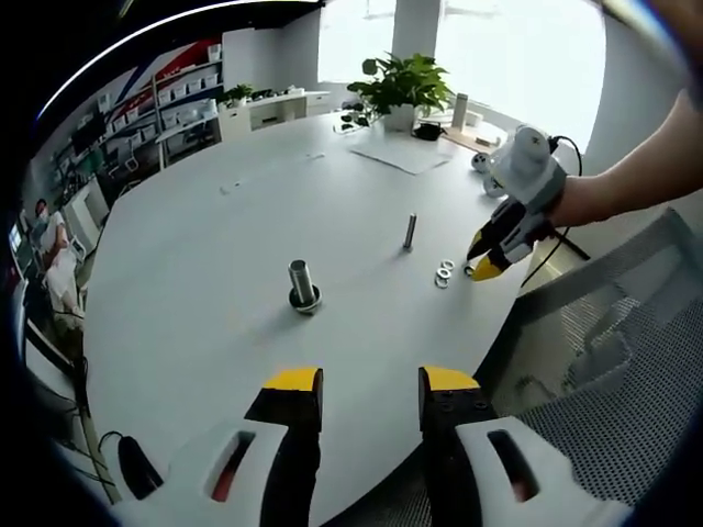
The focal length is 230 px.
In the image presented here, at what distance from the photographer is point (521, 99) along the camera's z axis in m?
1.493

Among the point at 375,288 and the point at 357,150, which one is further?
the point at 357,150

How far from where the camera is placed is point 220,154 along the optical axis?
0.665 m

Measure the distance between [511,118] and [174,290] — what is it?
9.030ft

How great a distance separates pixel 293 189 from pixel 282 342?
13.26 inches

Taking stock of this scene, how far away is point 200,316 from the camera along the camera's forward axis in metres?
0.240

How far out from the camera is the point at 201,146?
2796mm

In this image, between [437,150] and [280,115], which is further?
[280,115]

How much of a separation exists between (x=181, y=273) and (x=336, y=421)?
0.316 m

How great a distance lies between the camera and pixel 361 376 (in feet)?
0.700

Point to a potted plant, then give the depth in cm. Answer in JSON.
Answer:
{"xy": [404, 86], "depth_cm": 66.5}

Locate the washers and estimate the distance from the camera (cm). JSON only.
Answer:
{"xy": [444, 270], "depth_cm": 31.4}

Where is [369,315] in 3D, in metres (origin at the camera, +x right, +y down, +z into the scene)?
(0.003, 0.056, 0.262)

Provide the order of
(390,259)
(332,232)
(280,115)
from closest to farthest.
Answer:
(390,259), (332,232), (280,115)

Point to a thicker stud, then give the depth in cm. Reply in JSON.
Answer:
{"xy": [301, 284], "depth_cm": 22.8}

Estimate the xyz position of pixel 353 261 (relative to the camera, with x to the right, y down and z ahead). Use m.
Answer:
(-0.019, -0.007, 0.318)

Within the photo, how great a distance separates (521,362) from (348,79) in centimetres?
398.7

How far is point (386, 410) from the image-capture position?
19.0 centimetres

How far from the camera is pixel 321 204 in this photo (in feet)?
1.360

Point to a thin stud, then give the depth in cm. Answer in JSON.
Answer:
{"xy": [410, 232], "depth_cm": 31.5}

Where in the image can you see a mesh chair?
(615, 351)

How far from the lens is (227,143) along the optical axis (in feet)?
2.510
